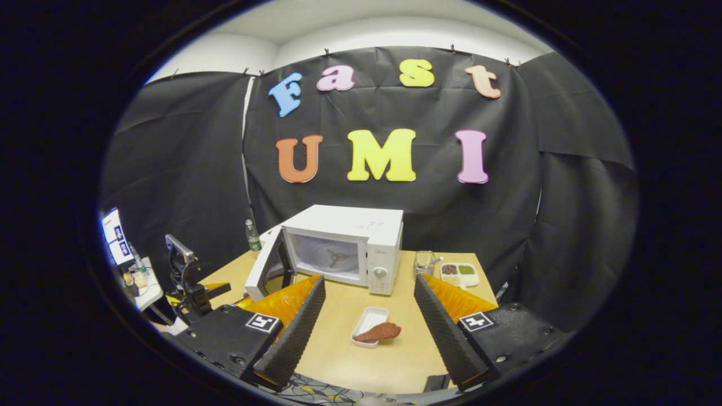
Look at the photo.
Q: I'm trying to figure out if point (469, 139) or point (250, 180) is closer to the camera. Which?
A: point (469, 139)
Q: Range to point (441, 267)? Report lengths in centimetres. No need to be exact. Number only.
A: 69
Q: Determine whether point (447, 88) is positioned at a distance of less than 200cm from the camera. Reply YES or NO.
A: YES
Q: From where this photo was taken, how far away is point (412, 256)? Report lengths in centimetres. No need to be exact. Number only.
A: 82
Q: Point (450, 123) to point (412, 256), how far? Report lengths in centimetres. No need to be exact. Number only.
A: 80
